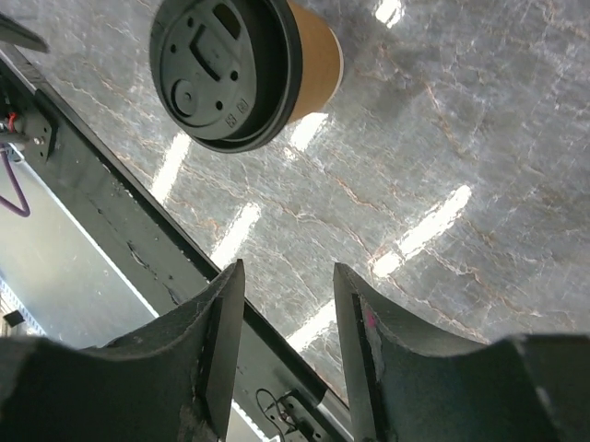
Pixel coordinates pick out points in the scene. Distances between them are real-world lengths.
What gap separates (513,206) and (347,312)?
0.538 ft

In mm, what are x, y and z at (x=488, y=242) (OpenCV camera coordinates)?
(127, 13, 233)

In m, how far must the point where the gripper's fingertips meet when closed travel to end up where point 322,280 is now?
0.168

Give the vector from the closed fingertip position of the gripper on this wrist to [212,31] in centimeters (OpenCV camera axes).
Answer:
(-3.5, -10.8, 1.5)

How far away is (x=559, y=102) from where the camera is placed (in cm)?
19.1

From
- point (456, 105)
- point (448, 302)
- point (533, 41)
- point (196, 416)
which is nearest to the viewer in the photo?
point (196, 416)

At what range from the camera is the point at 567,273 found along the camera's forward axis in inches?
8.52

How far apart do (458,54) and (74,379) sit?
235 mm

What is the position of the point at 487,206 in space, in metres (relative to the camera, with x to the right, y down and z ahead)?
(0.122, -0.010, 0.226)

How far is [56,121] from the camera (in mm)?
431

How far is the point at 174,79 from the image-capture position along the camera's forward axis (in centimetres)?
18.5

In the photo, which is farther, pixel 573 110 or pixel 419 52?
pixel 419 52

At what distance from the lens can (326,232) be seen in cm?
29.2

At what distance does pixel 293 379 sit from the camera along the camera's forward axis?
37.5cm

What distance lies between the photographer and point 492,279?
0.786ft

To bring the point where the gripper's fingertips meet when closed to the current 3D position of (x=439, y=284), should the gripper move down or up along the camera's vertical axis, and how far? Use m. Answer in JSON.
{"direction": "down", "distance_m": 0.025}

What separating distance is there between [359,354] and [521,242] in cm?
18.3

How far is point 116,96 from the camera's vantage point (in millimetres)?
364

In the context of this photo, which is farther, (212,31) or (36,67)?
(36,67)

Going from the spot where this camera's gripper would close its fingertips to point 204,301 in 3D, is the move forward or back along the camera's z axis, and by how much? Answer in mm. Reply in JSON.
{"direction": "back", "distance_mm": 47}

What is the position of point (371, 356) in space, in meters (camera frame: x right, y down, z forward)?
(0.017, 0.030, 0.080)

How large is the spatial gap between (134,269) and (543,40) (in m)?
0.450

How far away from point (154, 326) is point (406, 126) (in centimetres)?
20.3

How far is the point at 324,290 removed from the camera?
31.4 cm

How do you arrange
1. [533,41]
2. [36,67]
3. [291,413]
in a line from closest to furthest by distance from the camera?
1. [533,41]
2. [291,413]
3. [36,67]

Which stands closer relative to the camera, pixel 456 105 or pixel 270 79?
pixel 270 79

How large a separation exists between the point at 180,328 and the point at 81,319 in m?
0.608
